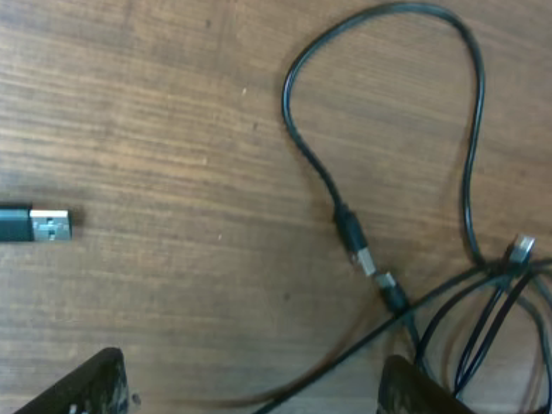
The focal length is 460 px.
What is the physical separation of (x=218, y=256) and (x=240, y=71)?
0.077 metres

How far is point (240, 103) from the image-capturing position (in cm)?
19.0

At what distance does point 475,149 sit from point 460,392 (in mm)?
128

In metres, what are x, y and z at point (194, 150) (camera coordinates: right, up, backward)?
(-0.033, 0.023, -0.185)

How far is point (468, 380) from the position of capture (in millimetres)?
246

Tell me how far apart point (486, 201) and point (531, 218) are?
34mm

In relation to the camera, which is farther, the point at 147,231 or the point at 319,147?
the point at 319,147

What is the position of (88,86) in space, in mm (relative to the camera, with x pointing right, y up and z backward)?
(-70, 45, -168)

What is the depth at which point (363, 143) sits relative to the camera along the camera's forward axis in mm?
213

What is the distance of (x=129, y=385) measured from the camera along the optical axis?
0.599ft

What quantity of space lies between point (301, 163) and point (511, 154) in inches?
4.79

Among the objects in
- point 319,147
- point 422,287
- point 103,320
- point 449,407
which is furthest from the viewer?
point 422,287

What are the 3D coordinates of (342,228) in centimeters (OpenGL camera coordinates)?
(2.9, -1.0, -20.7)

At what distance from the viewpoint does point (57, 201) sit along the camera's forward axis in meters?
0.167

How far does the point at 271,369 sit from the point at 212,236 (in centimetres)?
6.7

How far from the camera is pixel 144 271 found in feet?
0.594

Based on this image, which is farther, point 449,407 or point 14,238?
point 14,238

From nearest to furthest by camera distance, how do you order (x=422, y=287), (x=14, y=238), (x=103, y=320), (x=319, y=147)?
(x=14, y=238) → (x=103, y=320) → (x=319, y=147) → (x=422, y=287)

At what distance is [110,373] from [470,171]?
0.670 ft

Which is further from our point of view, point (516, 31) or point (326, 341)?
point (516, 31)

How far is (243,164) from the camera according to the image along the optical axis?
19.3 centimetres

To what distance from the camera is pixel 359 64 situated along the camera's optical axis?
0.209 meters

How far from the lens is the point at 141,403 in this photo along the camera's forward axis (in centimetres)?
18.5
